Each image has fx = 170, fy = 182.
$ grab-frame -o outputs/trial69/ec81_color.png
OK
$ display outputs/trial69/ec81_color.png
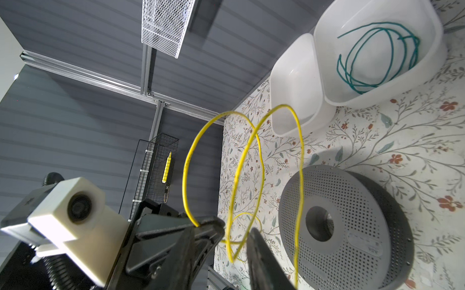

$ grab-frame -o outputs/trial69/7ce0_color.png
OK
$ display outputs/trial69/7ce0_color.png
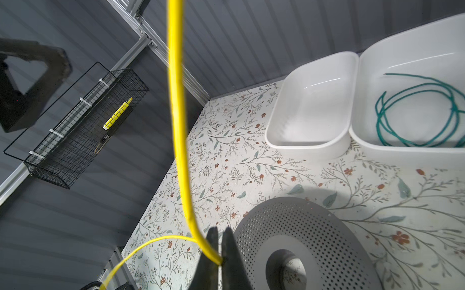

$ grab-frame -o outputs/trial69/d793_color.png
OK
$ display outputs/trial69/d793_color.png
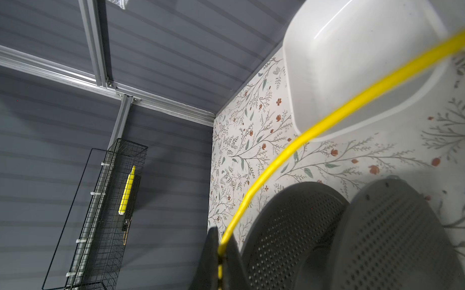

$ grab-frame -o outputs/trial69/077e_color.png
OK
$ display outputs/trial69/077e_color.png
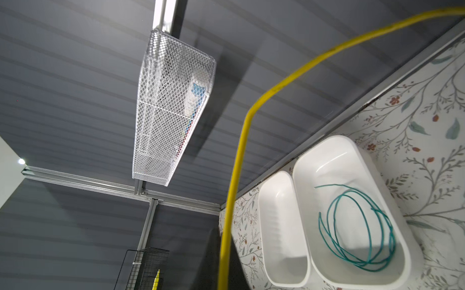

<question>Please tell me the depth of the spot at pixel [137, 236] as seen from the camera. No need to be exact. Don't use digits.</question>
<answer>Seven hundred eighty-five millimetres.</answer>
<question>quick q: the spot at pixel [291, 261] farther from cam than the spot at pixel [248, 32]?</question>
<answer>Yes.</answer>
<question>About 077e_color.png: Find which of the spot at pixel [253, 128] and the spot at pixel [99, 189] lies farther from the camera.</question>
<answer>The spot at pixel [99, 189].</answer>
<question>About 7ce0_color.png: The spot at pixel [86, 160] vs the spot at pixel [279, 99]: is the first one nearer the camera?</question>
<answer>No.</answer>
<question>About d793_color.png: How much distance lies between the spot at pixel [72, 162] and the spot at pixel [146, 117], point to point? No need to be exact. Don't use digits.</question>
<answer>Two hundred eighty millimetres.</answer>
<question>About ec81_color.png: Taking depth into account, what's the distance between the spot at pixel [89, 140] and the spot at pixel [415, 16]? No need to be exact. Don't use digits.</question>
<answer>One thousand thirty-one millimetres.</answer>
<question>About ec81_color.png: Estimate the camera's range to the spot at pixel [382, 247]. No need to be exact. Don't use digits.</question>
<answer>Two hundred thirty-nine millimetres.</answer>
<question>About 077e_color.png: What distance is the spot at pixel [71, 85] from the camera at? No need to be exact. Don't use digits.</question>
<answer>Three hundred eighty-six millimetres.</answer>
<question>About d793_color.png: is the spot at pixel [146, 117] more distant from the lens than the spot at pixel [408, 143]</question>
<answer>Yes.</answer>
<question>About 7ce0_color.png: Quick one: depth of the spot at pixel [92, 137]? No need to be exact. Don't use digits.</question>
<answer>Five hundred fifty-six millimetres.</answer>
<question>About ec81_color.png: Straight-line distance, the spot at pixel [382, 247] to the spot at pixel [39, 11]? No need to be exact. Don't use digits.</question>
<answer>One thousand eighteen millimetres.</answer>
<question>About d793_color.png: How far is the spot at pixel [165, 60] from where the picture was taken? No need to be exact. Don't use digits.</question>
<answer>Five hundred thirty-nine millimetres.</answer>
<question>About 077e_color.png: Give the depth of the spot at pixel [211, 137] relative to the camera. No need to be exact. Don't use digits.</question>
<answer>Five hundred forty-nine millimetres.</answer>
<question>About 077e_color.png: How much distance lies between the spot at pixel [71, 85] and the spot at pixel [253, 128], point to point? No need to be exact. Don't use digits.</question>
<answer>Four hundred eighty-five millimetres.</answer>
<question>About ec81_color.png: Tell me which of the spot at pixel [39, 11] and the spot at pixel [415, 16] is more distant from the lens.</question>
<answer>The spot at pixel [39, 11].</answer>
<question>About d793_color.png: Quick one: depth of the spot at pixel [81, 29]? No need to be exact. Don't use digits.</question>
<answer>Four hundred thirty-six millimetres.</answer>
